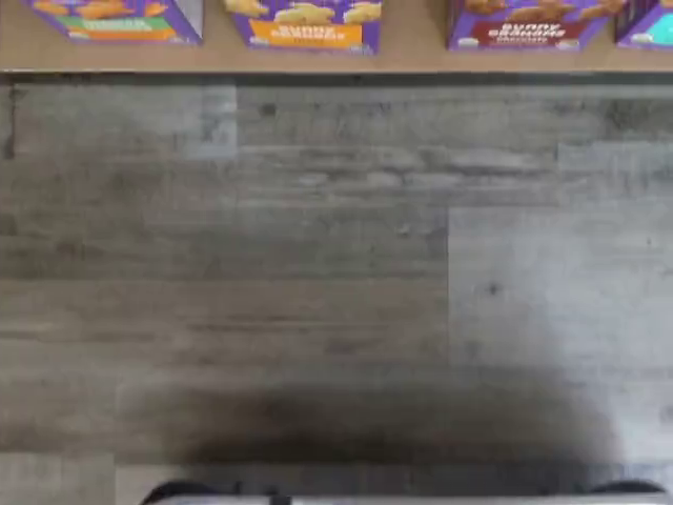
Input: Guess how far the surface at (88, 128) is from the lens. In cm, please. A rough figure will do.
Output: Depth: 75 centimetres.
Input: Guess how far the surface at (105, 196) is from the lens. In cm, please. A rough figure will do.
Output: Around 75 centimetres.
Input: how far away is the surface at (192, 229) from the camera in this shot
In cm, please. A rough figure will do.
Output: Roughly 75 centimetres from the viewpoint.
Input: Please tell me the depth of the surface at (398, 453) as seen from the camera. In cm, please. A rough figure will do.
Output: Approximately 74 centimetres.
